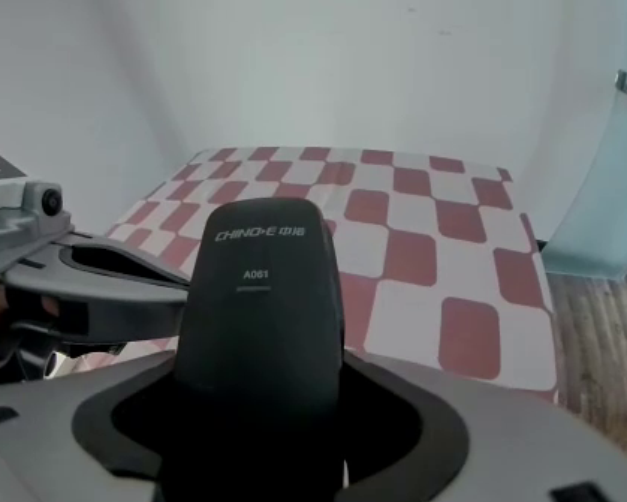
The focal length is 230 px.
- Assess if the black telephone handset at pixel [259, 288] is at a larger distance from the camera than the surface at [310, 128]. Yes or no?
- No
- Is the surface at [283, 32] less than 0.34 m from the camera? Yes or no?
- No
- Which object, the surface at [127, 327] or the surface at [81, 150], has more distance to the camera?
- The surface at [81, 150]
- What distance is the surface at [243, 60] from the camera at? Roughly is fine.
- 0.79 m
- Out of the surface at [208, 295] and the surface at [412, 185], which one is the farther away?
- The surface at [412, 185]
